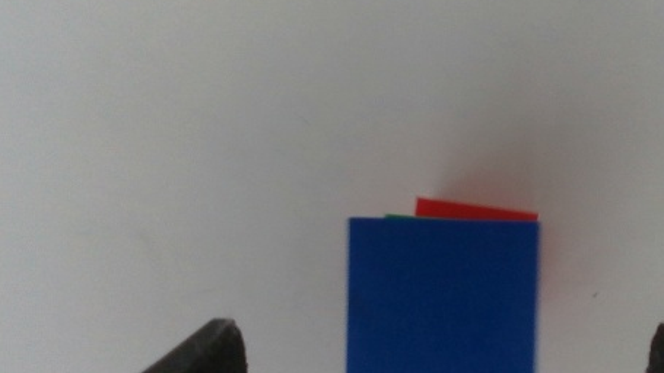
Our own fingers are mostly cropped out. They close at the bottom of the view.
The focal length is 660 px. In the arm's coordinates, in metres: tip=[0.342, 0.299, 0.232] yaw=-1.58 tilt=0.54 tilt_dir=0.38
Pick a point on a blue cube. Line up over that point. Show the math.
Blue cube: pixel (444, 313)
Spot straight below the gripper: (486, 338)
Error right in the image: about -0.011 m
Error up in the image: about 0.006 m
Image right, in the arm's axes = (cos(yaw), sin(yaw)) = (cos(-1.58), sin(-1.58)) = (-0.009, -1.000)
Image up, in the arm's axes = (-sin(yaw), cos(yaw)) = (1.000, -0.009)
Move = error right * image right + error up * image up = -0.011 * (-0.009, -1.000) + 0.006 * (1.000, -0.009) = (0.006, 0.011) m
New position = tip + move = (0.342, 0.299) + (0.006, 0.011) = (0.348, 0.310) m
Distance to move = sqrt(0.006^2 + 0.011^2) = 0.013 m
Lined up before the move (within 0.02 m)? 0.013 < 0.02, so yes
